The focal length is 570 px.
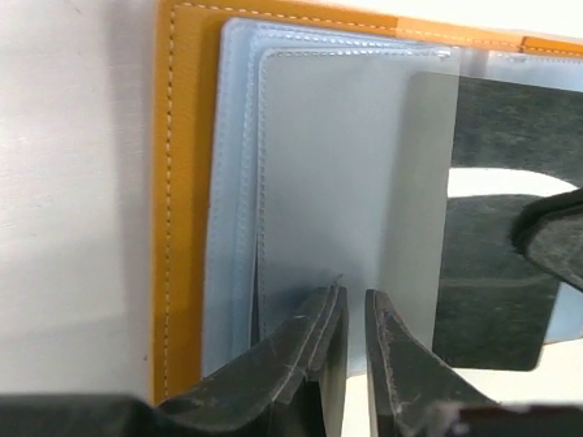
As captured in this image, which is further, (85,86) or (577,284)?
(577,284)

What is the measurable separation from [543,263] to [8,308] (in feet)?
0.419

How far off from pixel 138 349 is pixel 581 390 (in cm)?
19.6

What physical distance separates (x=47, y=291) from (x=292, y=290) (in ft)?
0.179

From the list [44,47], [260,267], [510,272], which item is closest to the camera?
[44,47]

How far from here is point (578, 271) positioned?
142mm

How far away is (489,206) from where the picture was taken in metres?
0.155

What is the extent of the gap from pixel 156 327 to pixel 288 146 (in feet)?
0.175

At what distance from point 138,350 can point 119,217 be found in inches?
1.34

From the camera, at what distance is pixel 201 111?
0.126 meters

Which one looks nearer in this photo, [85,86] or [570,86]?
[85,86]

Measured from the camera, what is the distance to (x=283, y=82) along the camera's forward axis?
12.7cm

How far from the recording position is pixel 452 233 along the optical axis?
0.154m

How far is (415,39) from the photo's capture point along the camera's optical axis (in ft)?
0.466

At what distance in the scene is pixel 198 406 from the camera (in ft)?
0.240

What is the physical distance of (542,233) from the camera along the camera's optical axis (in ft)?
0.464

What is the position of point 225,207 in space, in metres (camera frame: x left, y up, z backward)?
(0.014, 0.002, -0.132)

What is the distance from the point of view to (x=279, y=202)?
5.36 inches

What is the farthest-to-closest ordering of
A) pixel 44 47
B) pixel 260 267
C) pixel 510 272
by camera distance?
pixel 510 272 → pixel 260 267 → pixel 44 47

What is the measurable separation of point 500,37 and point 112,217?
11.3 cm

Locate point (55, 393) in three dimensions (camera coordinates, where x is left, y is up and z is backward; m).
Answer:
(0.055, -0.041, -0.140)

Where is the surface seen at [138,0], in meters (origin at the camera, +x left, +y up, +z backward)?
(0.030, 0.043, -0.117)

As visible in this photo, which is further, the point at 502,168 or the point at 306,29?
the point at 502,168
